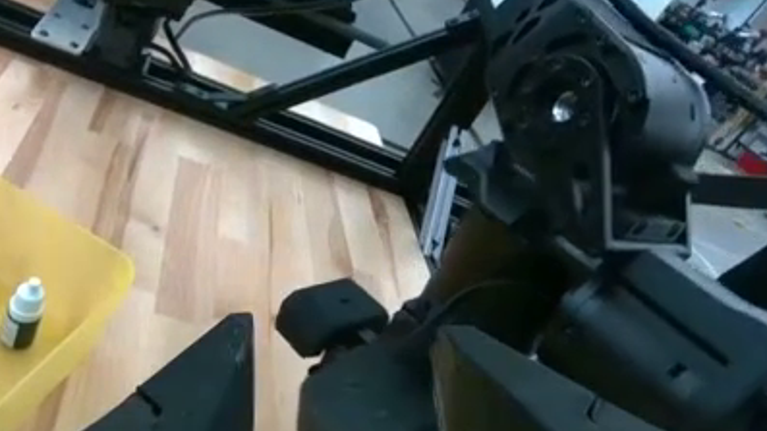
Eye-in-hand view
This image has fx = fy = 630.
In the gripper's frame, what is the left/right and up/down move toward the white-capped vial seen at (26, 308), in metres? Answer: You'd move 0.160 metres left and 0.101 metres down.
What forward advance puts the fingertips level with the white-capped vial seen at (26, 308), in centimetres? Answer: I'd say 21.5 centimetres.
